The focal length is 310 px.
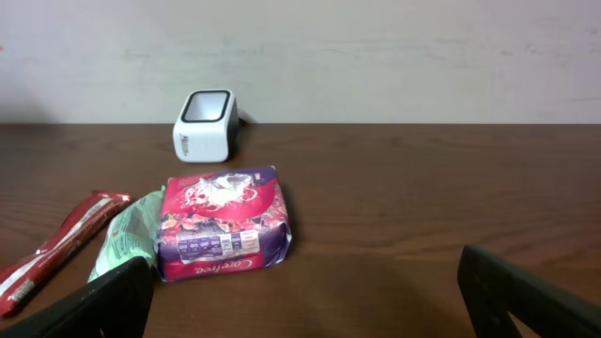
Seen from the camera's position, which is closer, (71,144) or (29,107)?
(71,144)

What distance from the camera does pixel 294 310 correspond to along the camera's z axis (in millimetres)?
267

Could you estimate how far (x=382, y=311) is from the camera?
26.2 centimetres

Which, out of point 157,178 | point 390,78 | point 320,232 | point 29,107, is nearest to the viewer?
point 320,232

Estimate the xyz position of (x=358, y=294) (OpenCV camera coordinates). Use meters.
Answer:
(0.055, 0.116, 0.278)

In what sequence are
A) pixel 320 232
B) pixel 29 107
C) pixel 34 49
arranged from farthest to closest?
pixel 29 107
pixel 34 49
pixel 320 232

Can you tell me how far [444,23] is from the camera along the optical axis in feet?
1.61

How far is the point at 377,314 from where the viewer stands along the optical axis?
0.26m

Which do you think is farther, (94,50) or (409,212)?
(94,50)

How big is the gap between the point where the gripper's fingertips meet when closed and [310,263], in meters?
0.23

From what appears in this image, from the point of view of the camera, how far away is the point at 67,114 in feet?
2.18

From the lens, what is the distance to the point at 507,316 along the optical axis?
0.262 ft

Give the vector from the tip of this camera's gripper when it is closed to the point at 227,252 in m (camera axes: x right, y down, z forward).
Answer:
(-0.066, 0.044, 0.191)

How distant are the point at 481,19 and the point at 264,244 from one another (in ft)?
1.60

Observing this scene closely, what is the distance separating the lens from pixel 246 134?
582 millimetres

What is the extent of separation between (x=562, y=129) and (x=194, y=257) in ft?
2.10

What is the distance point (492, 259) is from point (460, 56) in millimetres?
532

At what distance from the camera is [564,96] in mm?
528

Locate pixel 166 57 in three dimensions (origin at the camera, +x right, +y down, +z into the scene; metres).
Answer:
(-0.247, -0.207, 0.571)

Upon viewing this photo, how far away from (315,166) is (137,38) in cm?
41.1

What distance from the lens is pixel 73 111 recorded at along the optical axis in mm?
657

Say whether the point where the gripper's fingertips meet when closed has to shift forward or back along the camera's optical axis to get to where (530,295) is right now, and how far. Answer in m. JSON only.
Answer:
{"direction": "back", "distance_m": 0.026}

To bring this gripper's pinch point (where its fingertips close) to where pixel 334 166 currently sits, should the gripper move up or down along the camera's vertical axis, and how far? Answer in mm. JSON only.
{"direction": "up", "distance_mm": 37}

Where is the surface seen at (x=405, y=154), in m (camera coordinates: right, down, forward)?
(0.173, -0.021, 0.490)

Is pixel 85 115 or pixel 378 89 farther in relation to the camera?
pixel 85 115

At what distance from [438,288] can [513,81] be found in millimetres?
436

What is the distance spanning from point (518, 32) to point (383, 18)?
0.22 meters
